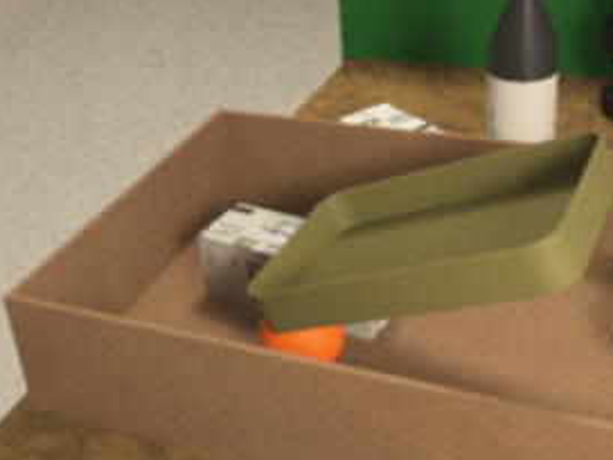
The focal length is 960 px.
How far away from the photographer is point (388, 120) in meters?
1.19

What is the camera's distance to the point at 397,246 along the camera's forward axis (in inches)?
33.30

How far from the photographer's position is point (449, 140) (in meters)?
1.02

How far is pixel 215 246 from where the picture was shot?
0.97 metres

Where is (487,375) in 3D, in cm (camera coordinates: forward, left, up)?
(86.5, -16.0, -12.8)

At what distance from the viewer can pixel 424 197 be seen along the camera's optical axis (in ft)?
2.91

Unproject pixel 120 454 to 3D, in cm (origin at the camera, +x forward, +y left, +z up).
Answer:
(81.6, 15.7, -18.8)

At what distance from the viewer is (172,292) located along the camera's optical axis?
3.322 ft

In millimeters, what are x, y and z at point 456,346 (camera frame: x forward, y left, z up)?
(904, -138, -107)

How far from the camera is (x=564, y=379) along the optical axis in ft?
2.80

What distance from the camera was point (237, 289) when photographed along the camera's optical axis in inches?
38.61

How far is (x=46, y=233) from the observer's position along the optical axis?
9.187 feet
